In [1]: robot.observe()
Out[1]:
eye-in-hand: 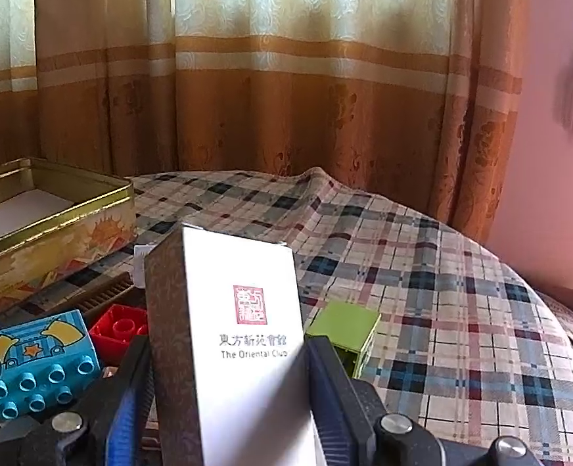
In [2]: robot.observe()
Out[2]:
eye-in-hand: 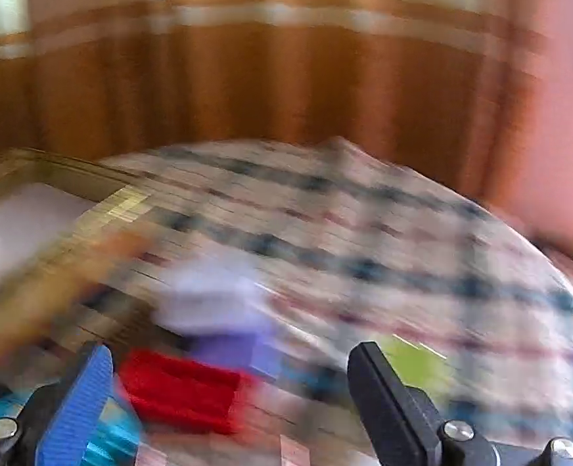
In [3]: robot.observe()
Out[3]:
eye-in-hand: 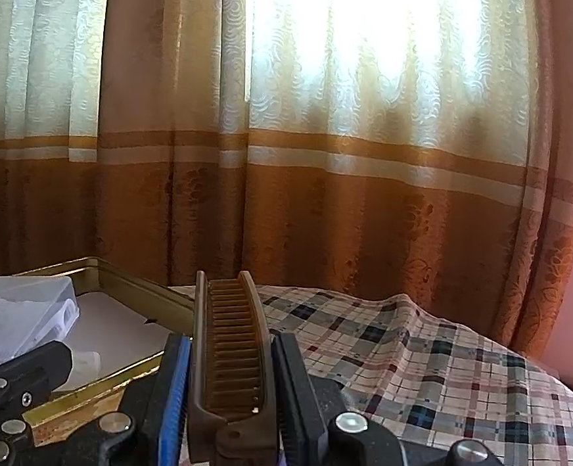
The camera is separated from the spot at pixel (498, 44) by 57.6 centimetres.
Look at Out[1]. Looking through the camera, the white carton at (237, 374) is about 9.4 centimetres away.
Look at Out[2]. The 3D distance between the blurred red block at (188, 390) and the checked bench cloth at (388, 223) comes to 22.4 centimetres.
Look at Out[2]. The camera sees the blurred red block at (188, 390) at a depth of 17.9 centimetres.
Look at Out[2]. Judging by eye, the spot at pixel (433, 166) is 66.3 centimetres from the camera.
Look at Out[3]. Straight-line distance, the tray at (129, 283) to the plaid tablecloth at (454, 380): 32.0 centimetres.
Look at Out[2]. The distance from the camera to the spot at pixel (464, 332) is 23.6 centimetres.
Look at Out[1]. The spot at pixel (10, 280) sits 22.4 centimetres from the camera.
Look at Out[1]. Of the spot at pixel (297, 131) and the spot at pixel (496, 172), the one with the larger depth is the spot at pixel (297, 131).
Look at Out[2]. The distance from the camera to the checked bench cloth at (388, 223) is 33.8 centimetres.
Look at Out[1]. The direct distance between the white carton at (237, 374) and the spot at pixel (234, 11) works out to 75.4 centimetres.
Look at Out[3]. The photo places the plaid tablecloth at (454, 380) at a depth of 32.0 centimetres.
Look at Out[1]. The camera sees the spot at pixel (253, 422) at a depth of 9.3 centimetres.
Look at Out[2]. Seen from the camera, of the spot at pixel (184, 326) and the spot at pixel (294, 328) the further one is the spot at pixel (294, 328).
